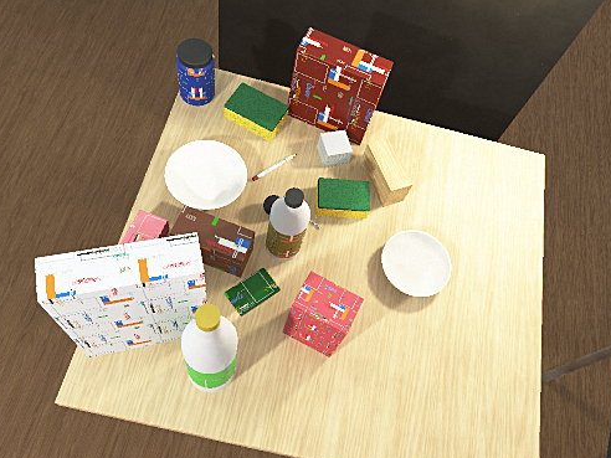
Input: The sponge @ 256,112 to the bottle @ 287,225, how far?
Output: 0.316 m
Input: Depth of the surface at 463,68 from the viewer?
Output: 1.401 m
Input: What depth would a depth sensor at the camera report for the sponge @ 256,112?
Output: 1.129 m
